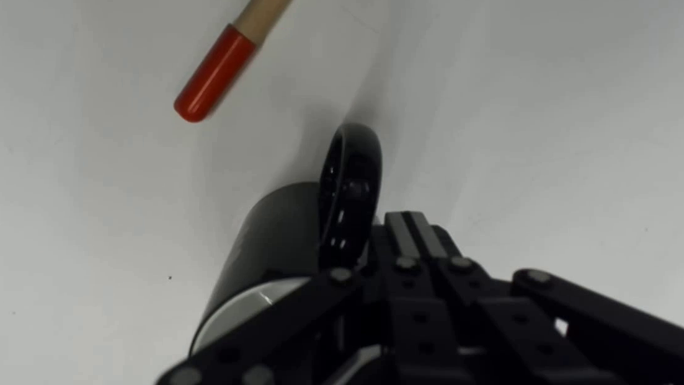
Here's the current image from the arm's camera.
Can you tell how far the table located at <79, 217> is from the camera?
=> 0.241 m
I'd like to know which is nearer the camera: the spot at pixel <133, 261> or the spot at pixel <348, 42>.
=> The spot at pixel <348, 42>
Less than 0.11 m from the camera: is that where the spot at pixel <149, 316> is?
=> No
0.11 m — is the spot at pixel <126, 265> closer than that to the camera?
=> No
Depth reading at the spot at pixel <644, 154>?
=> 0.237 m
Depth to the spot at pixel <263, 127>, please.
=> 0.228 m
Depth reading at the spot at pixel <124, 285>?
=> 0.255 m
